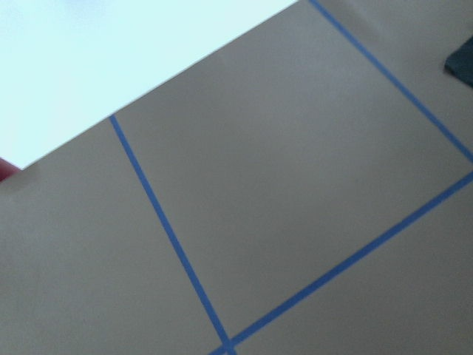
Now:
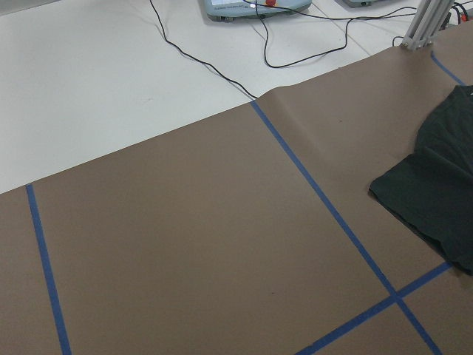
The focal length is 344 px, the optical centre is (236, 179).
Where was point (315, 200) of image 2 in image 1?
[387, 87]
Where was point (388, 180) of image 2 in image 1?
[465, 53]
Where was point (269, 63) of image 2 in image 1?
out of view
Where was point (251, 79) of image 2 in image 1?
out of view
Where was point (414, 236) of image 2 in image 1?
out of view
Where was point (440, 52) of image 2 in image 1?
out of view
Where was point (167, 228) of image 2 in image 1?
[242, 135]
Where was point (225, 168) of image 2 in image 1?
[288, 69]
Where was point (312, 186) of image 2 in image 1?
[383, 73]
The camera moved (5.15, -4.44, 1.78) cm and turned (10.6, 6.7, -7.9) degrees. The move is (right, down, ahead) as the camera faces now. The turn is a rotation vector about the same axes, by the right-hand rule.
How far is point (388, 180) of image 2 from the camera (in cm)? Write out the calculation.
Same point in image 1: (465, 53)
Lens distortion: small
Corrected for the turn = (465, 53) rotated by (-10.6, -6.7, 7.9) degrees = (413, 153)
Shift in y = 153 − 180 = -27 px
Pixels from centre = 153 − 179 = -26 px
Depth = (focal length × move down − pixels from centre × move ahead) / shift = (344 × (-4.44) − (-26) × 1.78) / (-27) = (-1527.36 − (-46.28)) / (-27) = -1481.08 / (-27) = 54.9 cm
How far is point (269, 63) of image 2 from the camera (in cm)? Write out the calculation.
Same point in image 1: out of view, so can't triangulate
Estimated depth ≈ 86.1 cm
